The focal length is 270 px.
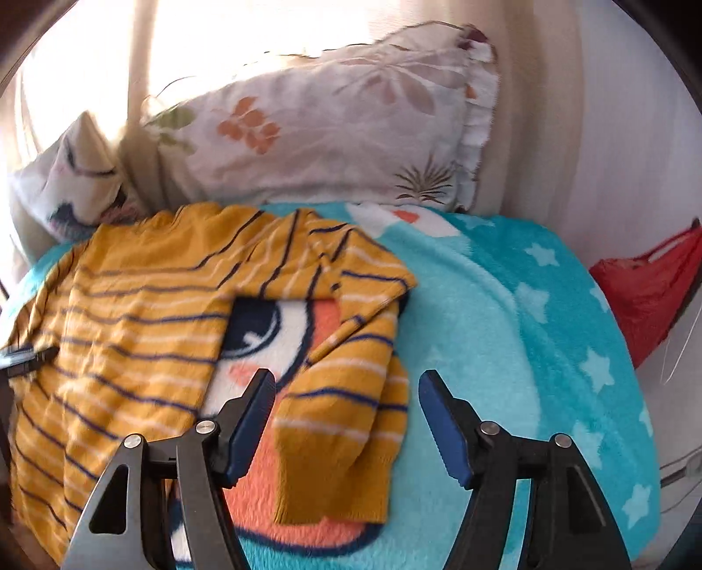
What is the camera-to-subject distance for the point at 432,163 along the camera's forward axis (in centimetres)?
27.6

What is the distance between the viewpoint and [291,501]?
0.099 m

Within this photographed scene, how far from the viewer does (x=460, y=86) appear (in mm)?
195

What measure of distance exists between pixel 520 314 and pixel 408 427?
125 millimetres

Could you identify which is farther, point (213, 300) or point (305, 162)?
point (305, 162)

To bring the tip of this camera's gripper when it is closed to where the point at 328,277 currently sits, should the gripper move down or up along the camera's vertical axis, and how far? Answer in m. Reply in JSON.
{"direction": "up", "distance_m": 0.055}

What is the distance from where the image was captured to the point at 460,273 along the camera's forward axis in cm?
21.4

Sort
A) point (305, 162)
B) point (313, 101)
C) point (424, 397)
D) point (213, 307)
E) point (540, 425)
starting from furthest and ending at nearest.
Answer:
point (305, 162) → point (313, 101) → point (213, 307) → point (540, 425) → point (424, 397)

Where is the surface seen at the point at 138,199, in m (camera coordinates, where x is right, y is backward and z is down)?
(-0.378, -0.353, -0.185)

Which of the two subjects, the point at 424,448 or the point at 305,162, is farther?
the point at 305,162

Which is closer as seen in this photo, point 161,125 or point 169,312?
point 169,312

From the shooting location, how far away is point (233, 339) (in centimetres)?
18.3

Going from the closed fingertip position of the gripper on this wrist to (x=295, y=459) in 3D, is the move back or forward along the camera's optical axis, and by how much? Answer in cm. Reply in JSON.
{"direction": "back", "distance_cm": 2.3}

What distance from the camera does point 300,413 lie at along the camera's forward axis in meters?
0.116

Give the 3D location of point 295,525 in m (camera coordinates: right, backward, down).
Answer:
(-0.025, -0.096, 0.109)

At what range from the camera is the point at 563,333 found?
0.166m

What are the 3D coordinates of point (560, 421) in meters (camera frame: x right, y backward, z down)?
(0.141, -0.123, 0.079)

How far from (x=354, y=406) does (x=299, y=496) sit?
5.3cm

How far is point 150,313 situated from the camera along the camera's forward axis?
0.188m

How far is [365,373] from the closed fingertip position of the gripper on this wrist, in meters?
0.011

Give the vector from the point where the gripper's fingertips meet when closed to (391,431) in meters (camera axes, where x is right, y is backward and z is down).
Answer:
(0.023, -0.004, 0.034)

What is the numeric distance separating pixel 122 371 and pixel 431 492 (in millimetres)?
227

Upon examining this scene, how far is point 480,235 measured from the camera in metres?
0.277

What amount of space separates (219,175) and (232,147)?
0.054m

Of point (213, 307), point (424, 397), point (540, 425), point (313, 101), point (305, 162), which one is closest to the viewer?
point (424, 397)

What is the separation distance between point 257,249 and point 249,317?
0.068 m

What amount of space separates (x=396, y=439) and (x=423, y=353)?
0.062m
